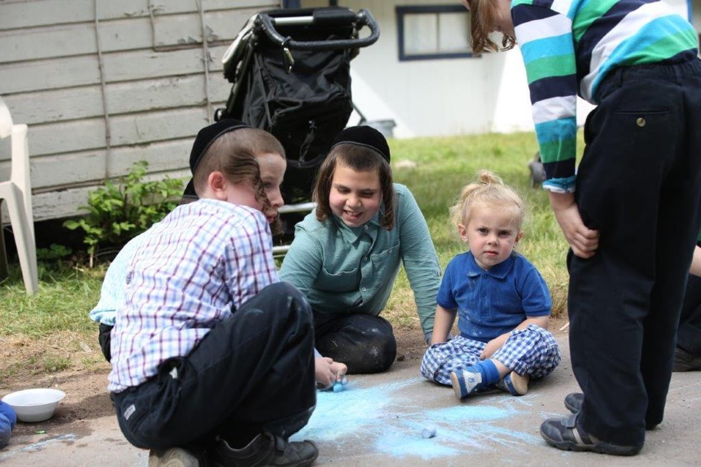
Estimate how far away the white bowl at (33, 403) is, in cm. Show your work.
Edges: (1, 400), (65, 395)
True span ≈ 23.7 cm
Span in pixels = √((65 − 1)² + (400 − 395)²) = 64 px
Focal length ≈ 900 px
Depth = focal length × true span / span in pixels = 900 × 23.7 / 64 = 333.3 cm
